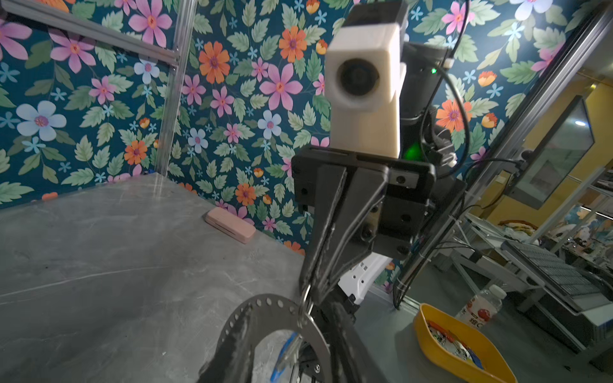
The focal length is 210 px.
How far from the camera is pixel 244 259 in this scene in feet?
2.106

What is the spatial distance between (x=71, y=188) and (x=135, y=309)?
0.443m

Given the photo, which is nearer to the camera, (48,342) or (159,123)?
(48,342)

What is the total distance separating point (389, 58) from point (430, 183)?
0.280 ft

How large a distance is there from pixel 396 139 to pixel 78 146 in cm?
80.0

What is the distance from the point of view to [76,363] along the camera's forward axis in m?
0.325

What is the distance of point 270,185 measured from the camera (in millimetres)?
808

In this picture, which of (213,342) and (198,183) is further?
(198,183)

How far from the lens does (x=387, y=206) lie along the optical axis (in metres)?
0.157

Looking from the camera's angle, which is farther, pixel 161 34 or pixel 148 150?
pixel 148 150

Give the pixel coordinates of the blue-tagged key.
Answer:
(285, 351)

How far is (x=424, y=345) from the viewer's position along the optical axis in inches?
23.39

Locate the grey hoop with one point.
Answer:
(265, 305)

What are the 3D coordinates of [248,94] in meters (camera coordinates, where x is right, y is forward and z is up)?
(-0.156, 0.732, 0.317)

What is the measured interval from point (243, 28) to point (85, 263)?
2.365ft

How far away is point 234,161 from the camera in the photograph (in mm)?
818

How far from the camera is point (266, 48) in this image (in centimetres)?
67.7

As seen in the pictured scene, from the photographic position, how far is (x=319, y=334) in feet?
0.238

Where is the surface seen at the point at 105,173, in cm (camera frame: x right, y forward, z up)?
(-60.5, 68.9, 6.1)
